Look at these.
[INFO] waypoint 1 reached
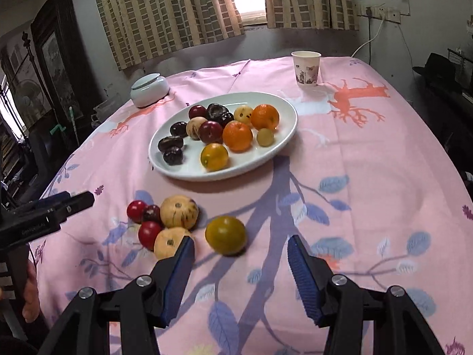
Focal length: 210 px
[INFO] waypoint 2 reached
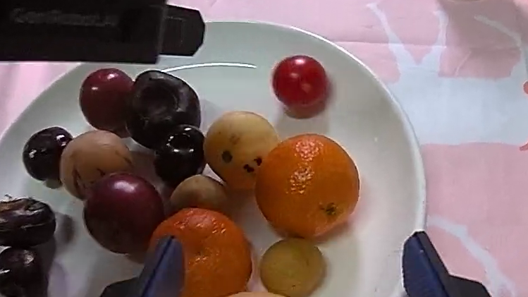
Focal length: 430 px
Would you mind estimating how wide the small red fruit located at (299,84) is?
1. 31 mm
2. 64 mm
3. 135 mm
1. 31 mm

